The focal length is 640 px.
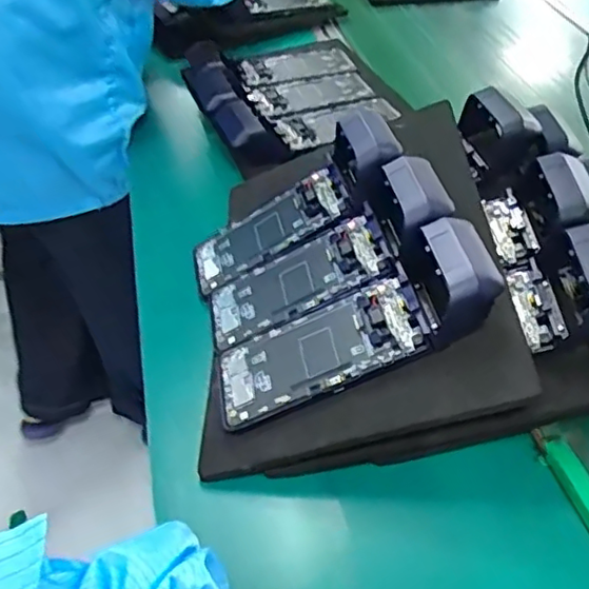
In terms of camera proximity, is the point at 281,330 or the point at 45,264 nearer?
the point at 281,330

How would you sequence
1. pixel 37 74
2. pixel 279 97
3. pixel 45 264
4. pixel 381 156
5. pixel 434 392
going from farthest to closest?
pixel 45 264
pixel 279 97
pixel 37 74
pixel 381 156
pixel 434 392

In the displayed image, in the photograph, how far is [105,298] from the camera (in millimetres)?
1221

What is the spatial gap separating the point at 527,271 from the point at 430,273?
80 mm

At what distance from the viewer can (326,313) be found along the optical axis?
49.9 centimetres

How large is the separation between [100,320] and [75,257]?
14.7cm

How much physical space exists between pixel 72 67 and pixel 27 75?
0.047 meters

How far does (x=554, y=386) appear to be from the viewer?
0.431 metres

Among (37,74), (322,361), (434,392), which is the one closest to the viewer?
(434,392)

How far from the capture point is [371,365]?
1.487 feet

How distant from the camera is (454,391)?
1.370 feet

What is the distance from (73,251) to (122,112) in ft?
1.335

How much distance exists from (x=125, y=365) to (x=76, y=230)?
31.2 cm

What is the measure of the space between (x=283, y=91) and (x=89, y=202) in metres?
0.285

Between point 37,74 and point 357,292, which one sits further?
point 37,74

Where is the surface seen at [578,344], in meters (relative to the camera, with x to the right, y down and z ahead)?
(0.210, 0.037, 0.445)

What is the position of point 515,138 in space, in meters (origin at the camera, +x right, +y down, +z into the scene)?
(0.202, -0.141, 0.562)

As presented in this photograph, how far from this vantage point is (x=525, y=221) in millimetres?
521

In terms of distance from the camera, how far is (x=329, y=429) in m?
0.438

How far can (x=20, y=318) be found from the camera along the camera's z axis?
1.256 meters

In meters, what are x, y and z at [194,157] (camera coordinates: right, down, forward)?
(-0.121, -0.173, 0.850)

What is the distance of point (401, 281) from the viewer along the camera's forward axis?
0.477m

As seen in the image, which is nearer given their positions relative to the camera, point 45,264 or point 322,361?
point 322,361
